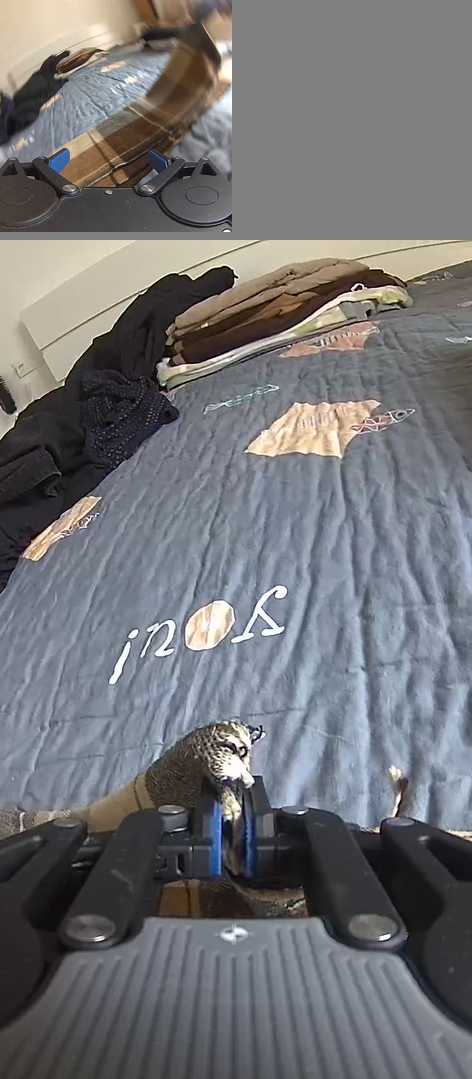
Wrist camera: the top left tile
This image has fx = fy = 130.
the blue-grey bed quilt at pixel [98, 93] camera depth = 0.604 metres
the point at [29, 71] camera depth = 1.529 metres
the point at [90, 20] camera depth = 1.625 metres
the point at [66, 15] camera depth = 1.461 metres
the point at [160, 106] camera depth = 0.314 metres
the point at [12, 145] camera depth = 0.525 metres
